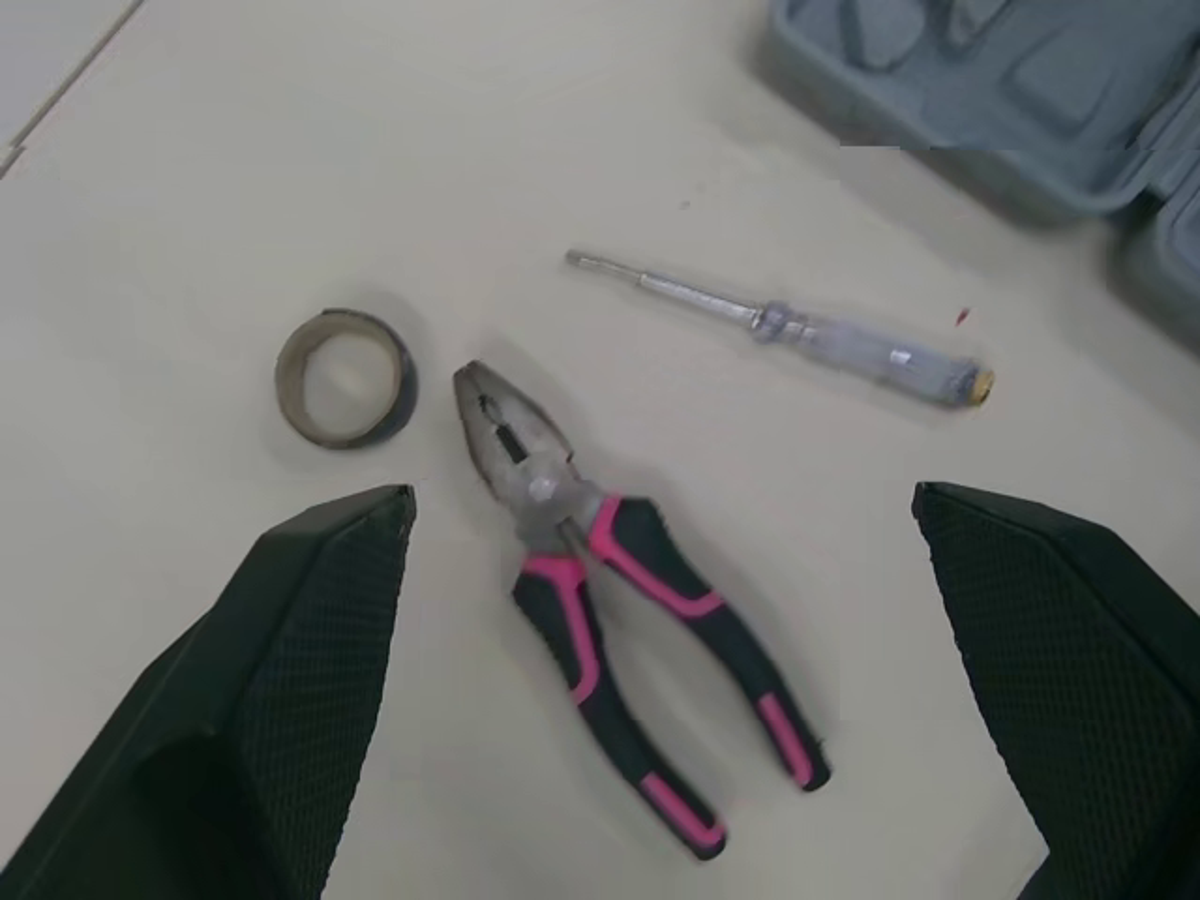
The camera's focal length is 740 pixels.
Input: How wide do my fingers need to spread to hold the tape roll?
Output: Maybe 4.0 cm.
